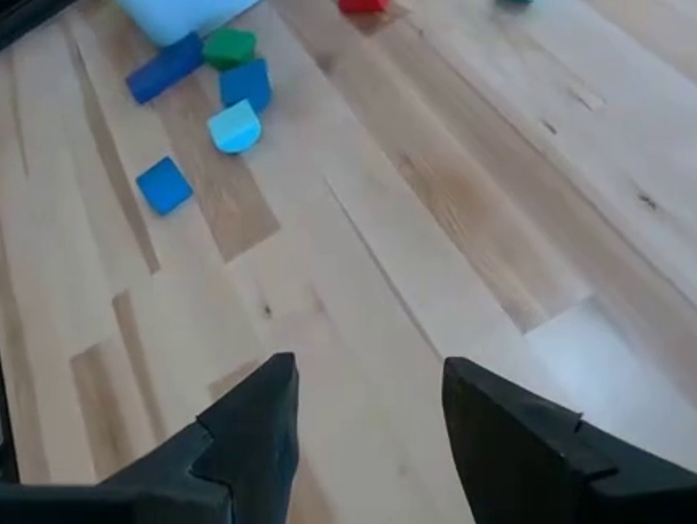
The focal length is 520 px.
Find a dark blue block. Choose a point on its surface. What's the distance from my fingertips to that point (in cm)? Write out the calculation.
Where the fingertips would meet: at (371, 377), depth ~ 10.9 cm
Dark blue block: at (244, 84), depth ~ 39.9 cm
Ahead = object depth - fingertip depth = 39.9 - 10.9 = 29.0 cm
Right of the fingertips ~ -6.9 cm
Down from the fingertips ~ -17.5 cm
Total distance = sqrt(ahead**2 + right**2 + down**2) = sqrt(29.0**2 + (-6.9)**2 + (-17.5)**2) = 34.6 cm
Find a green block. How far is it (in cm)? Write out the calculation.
Position in the image: (230, 44)
Edges: (203, 49), (254, 49)
Size in the image = 254 - 203 = 51 px
True size ~ 4.3 cm
Distance = focal length * true size / size in the image = 520 * 4.3 / 51 = 43.8 cm
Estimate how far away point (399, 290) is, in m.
0.315
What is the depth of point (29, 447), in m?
0.344
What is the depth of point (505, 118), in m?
0.342
